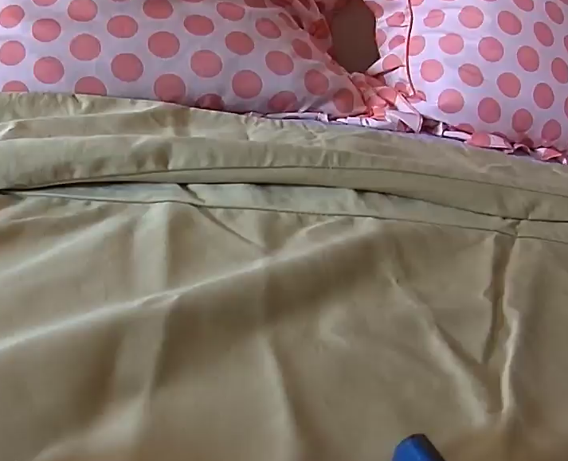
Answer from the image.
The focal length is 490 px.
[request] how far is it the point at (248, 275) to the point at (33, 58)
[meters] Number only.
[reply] 0.346
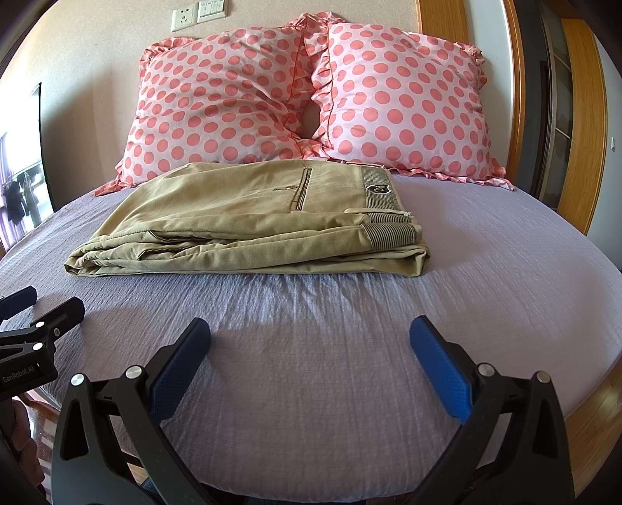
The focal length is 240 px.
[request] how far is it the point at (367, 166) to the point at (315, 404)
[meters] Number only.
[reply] 0.260
